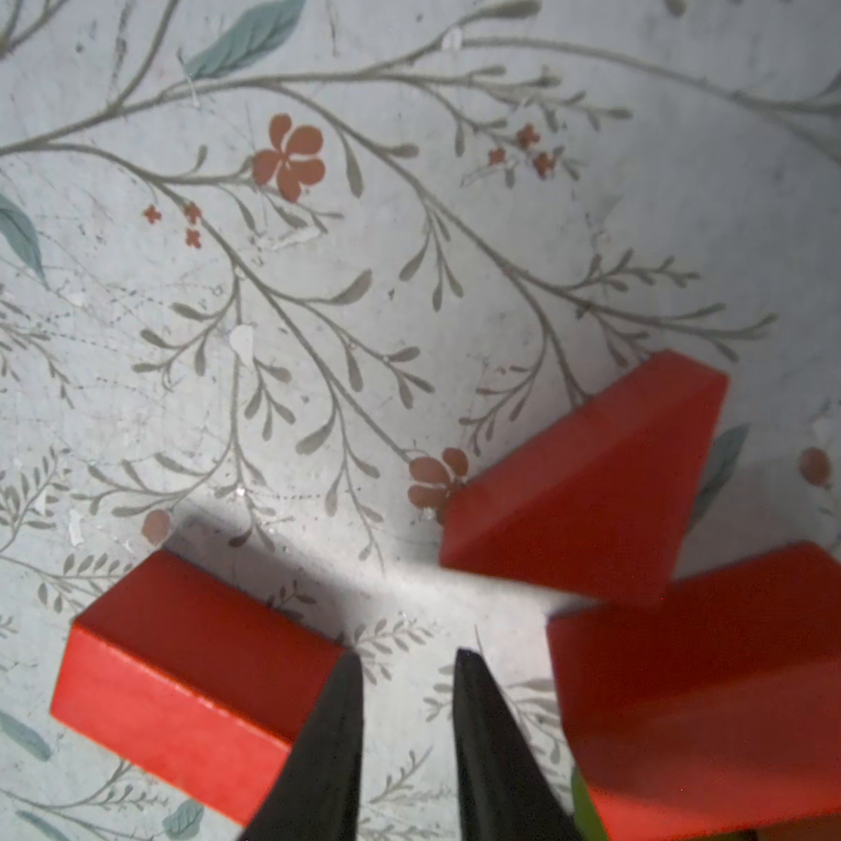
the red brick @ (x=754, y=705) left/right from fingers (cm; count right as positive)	6
